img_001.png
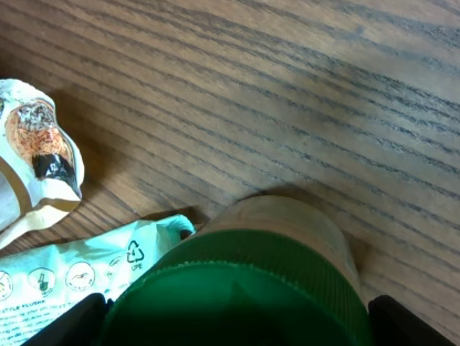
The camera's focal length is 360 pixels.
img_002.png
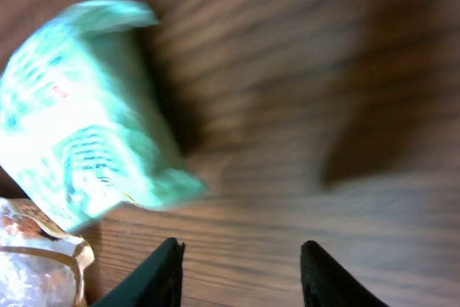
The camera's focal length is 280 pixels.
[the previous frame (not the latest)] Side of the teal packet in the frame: left.
